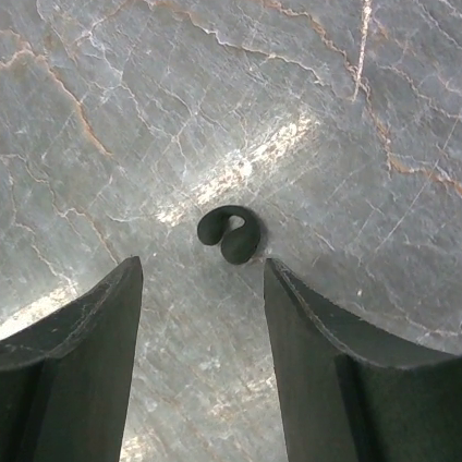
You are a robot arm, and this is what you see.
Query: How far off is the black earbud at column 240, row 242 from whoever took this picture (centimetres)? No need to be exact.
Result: 18 cm
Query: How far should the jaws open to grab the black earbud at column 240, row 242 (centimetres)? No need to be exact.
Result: 2 cm
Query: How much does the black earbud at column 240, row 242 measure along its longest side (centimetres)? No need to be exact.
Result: 3 cm
